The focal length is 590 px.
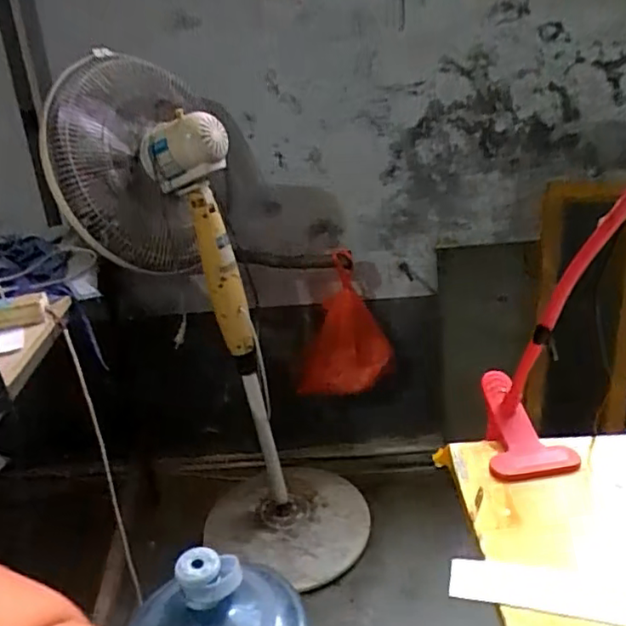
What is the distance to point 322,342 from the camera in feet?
5.059

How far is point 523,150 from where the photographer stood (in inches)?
51.88

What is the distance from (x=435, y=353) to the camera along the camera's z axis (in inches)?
62.52

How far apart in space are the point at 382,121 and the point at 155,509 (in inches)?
46.35

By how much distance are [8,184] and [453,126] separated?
1.025 metres

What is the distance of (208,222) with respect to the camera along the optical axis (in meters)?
1.129

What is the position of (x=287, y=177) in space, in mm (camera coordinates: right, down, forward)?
(-61, -322, 1398)

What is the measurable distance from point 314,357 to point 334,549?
0.466m

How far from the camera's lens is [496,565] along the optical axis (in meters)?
0.395

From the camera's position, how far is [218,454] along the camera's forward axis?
1.629 m

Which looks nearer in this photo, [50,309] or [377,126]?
[50,309]

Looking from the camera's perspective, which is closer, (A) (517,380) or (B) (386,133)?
(A) (517,380)

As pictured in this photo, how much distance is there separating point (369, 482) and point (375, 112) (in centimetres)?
90.7

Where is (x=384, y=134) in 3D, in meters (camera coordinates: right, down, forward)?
(0.172, -0.425, 1.408)

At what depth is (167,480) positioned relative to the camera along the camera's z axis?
1635 millimetres

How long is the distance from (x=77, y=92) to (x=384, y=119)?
651 millimetres

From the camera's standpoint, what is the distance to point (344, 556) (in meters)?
1.291

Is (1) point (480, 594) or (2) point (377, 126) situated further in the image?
(2) point (377, 126)

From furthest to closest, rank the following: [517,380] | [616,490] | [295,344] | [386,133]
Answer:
[295,344], [386,133], [517,380], [616,490]

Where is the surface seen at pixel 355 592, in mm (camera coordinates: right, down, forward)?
(89, 579, 1222)

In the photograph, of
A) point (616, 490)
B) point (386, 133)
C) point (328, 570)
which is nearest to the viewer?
point (616, 490)

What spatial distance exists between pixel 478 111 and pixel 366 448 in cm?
90.4

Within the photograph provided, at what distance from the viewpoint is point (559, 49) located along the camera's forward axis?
119.9cm
